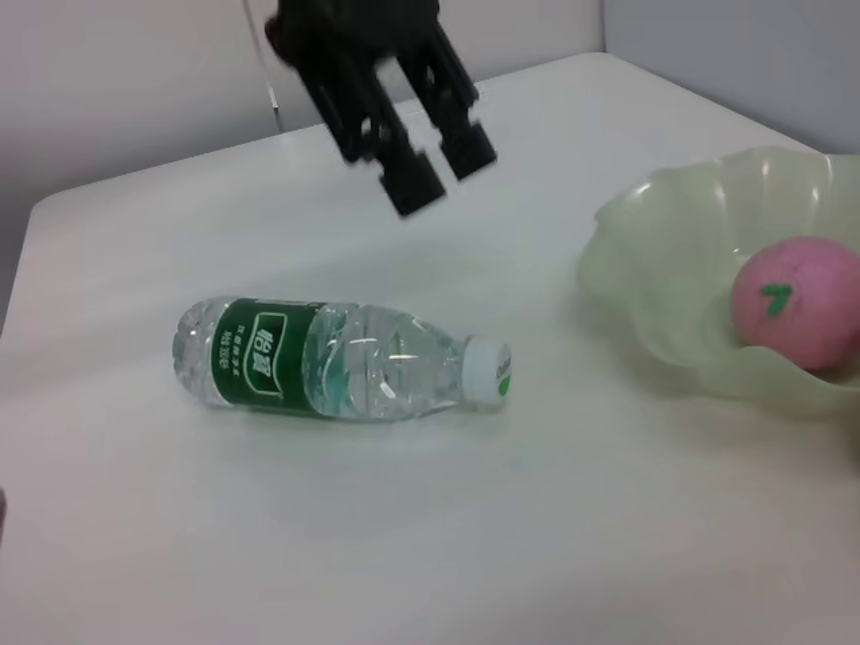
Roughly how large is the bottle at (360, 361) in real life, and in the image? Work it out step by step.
Real size ≈ 18.1 cm
Edge pixels: (173, 352), (510, 370)
Size in pixels = sqrt((510 - 173)^2 + (370 - 352)^2) = 337 px
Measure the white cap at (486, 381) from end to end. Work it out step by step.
Real size ≈ 3.2 cm
Edge pixels: (486, 339), (486, 405)
Size in pixels = 405 - 339 = 66 px
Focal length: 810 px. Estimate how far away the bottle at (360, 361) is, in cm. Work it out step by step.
Distance = focal length * real size / size in pixels = 810 * 18.1 / 337 = 43.5 cm
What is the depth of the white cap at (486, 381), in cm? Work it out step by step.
Distance = focal length * real size / size in pixels = 810 * 3.2 / 66 = 39.3 cm
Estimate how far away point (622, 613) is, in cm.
31.4
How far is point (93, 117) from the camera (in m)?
0.788
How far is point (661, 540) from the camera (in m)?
0.339
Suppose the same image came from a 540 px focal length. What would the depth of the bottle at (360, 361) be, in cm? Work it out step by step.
Distance = focal length * real size / size in pixels = 540 * 18.1 / 337 = 29.0 cm
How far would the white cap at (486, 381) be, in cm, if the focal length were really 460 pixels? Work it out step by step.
Distance = focal length * real size / size in pixels = 460 * 3.2 / 66 = 22.3 cm
